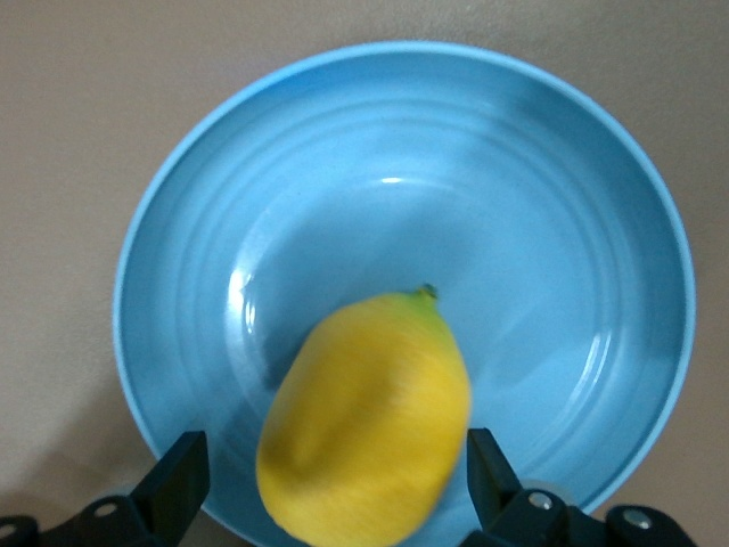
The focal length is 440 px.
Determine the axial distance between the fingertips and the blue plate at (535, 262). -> Estimated 0.3 in.
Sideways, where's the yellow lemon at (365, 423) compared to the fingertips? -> 0.4 in to the right.
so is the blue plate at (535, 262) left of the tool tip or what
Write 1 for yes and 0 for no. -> 0
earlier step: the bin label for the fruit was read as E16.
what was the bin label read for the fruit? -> E16
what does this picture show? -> it shows a yellow lemon in a blue dish with a black gripper's fingers on either side of it.
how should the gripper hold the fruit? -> gently by its sides, without squeezing hard
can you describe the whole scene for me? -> a yellow lemon with a greenish tip sits in a shiny round blue dish on a plain beige surface. two black gripper fingers reach in from the bottom, one on each side of the lemon.
